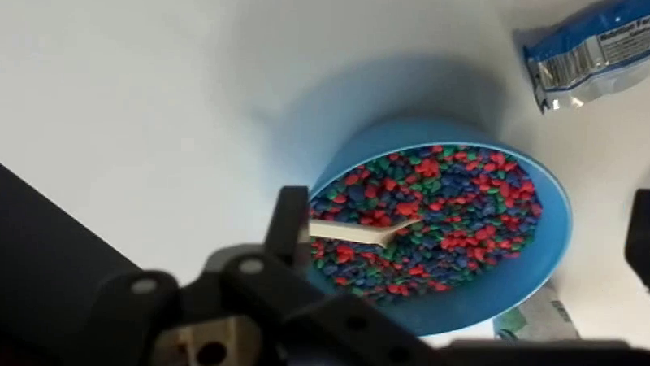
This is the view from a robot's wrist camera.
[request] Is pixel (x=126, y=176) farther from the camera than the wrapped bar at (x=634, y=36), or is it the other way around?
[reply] pixel (x=126, y=176)
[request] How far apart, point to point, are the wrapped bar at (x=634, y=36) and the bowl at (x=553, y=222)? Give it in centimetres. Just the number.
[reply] 11.9
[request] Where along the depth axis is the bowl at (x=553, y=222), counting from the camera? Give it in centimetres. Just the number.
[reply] 36.5
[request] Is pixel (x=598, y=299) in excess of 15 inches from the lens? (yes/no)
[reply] yes
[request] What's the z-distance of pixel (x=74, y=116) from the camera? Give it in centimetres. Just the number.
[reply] 35.8
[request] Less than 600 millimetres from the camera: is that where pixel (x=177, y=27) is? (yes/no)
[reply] yes
